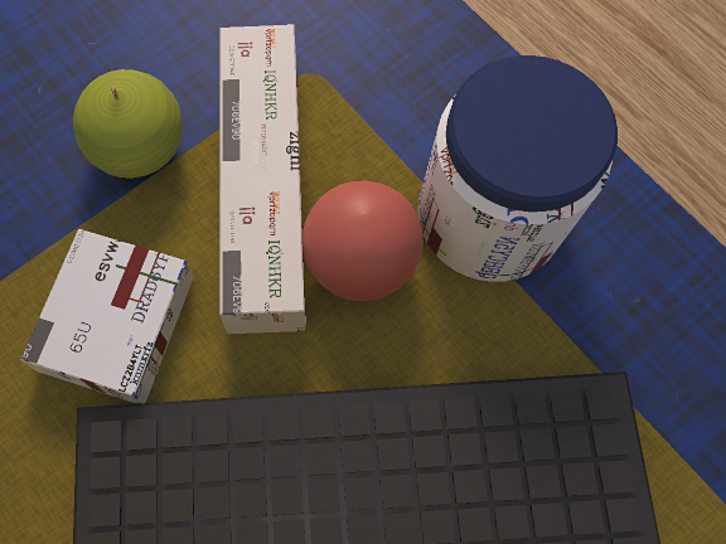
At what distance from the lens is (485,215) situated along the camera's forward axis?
0.406 meters

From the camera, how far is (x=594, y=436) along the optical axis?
44.5cm

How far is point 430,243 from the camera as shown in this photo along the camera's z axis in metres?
0.484

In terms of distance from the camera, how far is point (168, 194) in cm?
49.9

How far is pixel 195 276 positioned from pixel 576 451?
0.763ft

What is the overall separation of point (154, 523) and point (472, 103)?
266mm

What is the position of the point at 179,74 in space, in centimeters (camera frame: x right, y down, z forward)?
(-12.0, -12.9, 53.1)

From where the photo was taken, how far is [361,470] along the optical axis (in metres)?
0.433

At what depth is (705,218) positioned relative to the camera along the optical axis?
1320mm

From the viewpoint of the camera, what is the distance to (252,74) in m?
0.483

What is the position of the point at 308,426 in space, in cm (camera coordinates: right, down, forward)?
(-2.9, 8.2, 43.9)

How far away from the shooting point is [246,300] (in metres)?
0.436
